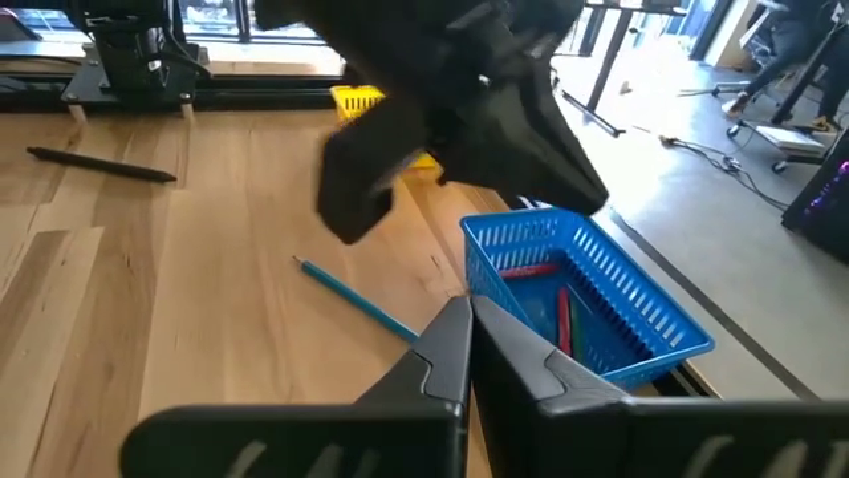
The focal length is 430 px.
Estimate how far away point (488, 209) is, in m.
0.44
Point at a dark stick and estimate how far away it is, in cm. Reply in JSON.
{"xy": [48, 154], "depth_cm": 39.7}
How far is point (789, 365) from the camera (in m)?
1.47
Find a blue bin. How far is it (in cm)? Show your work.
Location: (641, 336)
Edge pixels: (470, 216), (686, 357)
Span in pixels = sqrt((686 - 470)^2 + (357 - 216)^2) = 258 px
Real span ≈ 16.6 cm
Distance = focal length * real span / span in pixels = 430 * 16.6 / 258 = 27.7 cm
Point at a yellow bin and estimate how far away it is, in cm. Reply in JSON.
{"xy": [354, 98], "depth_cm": 50.0}
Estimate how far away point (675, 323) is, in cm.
28.4
